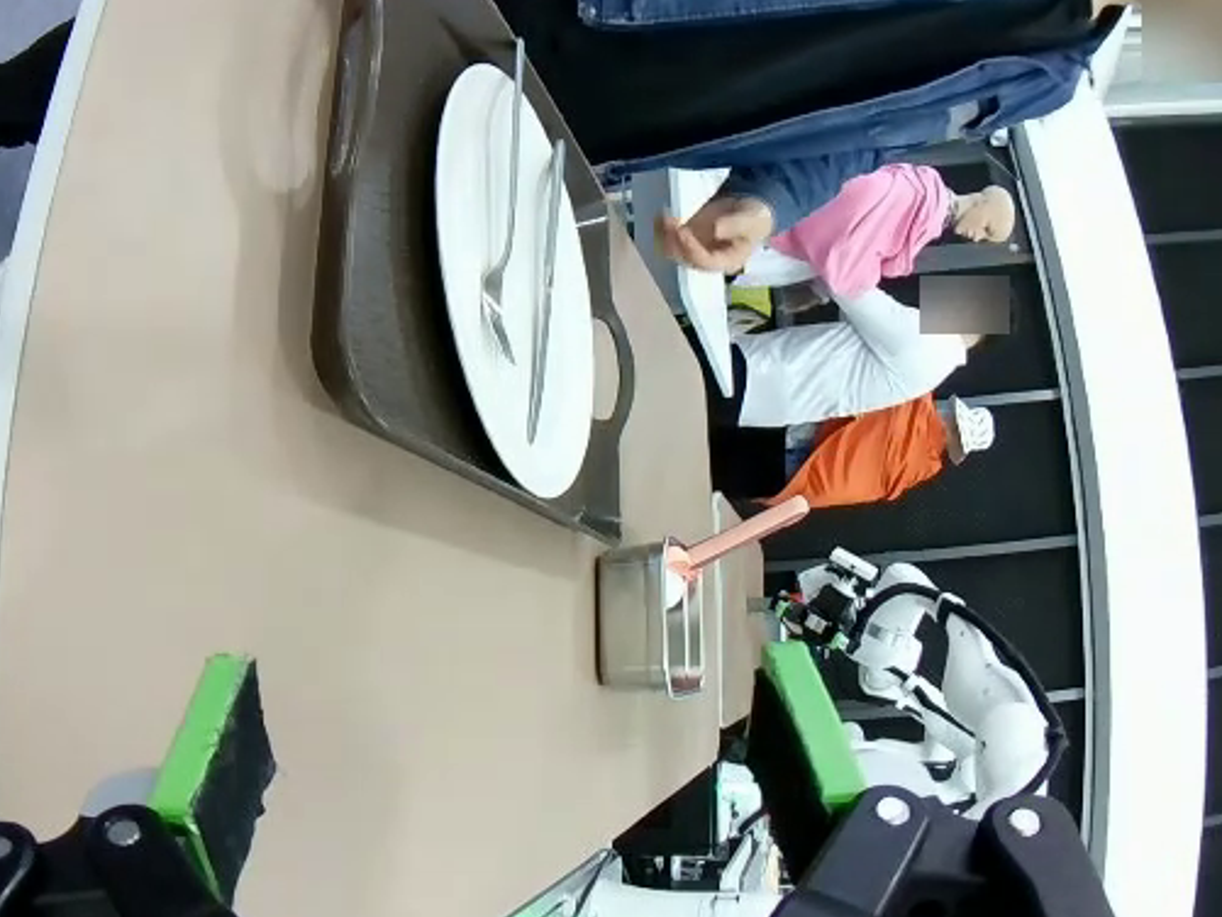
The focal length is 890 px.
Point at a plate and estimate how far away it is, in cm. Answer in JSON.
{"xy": [479, 108], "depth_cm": 45.7}
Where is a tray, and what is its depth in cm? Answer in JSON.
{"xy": [418, 20], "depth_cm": 44.0}
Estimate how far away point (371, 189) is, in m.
0.378
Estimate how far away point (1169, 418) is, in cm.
335.9
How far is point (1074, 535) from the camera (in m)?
3.654
